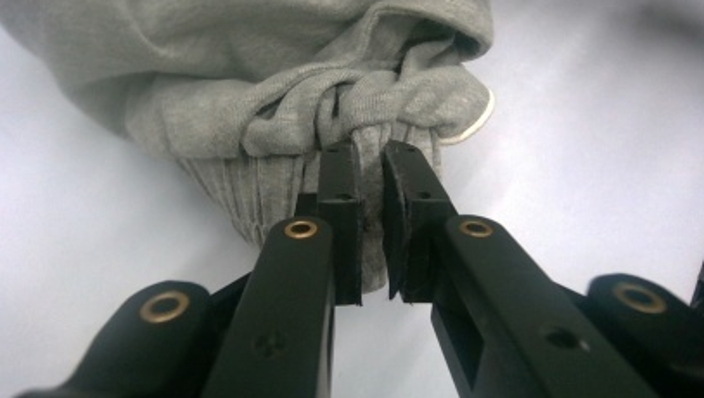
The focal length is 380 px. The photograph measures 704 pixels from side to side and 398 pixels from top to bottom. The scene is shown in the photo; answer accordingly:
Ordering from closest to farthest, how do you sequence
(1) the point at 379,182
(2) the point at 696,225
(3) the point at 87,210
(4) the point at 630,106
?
(1) the point at 379,182 < (3) the point at 87,210 < (2) the point at 696,225 < (4) the point at 630,106

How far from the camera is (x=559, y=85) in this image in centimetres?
21.1

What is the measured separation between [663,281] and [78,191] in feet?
0.845

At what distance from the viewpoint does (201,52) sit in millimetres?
118

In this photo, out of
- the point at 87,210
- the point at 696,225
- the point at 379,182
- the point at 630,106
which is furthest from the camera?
the point at 630,106

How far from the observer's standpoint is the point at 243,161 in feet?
0.384

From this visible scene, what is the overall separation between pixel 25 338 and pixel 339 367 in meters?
0.107

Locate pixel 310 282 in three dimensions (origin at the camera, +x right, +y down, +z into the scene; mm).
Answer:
(-7, 14, 64)

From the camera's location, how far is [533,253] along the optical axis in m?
0.169

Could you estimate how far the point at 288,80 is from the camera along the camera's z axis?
4.49 inches

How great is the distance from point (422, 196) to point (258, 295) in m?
0.045

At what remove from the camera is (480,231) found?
0.078 metres

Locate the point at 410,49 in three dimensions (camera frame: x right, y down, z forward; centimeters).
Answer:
(2.0, -5.1, 12.7)

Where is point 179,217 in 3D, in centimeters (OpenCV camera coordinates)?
(-6.9, 0.7, 14.8)

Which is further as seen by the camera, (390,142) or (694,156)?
(694,156)

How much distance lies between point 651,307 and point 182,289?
78mm

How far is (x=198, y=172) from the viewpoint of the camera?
4.90 inches

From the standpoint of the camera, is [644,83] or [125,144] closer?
[125,144]

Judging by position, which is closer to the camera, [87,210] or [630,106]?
[87,210]

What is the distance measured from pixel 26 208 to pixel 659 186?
290mm

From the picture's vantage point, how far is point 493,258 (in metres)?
0.069

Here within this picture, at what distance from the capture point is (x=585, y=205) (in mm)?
184

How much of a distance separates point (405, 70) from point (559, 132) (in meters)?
0.118
